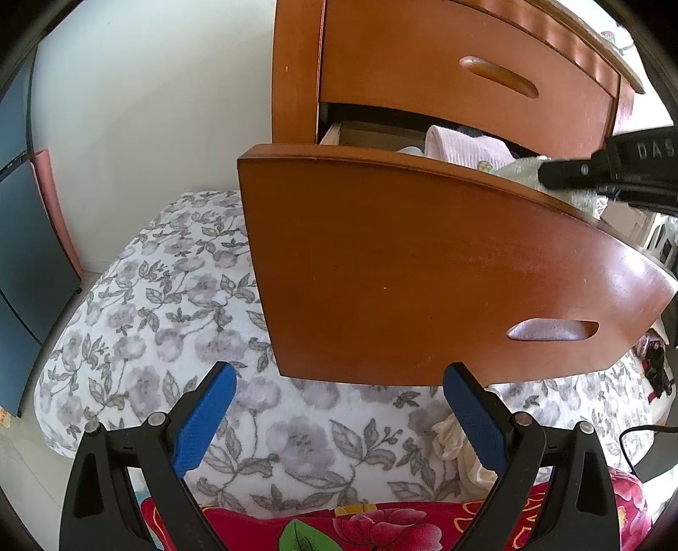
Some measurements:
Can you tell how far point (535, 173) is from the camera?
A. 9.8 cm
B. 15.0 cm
A
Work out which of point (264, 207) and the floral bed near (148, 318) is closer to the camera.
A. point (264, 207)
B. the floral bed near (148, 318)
A
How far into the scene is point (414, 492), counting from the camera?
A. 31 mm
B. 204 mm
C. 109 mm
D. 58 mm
B
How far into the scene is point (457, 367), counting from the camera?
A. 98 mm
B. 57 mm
A
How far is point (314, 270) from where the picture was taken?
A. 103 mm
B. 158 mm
A
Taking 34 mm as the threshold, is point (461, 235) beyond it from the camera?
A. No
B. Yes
B
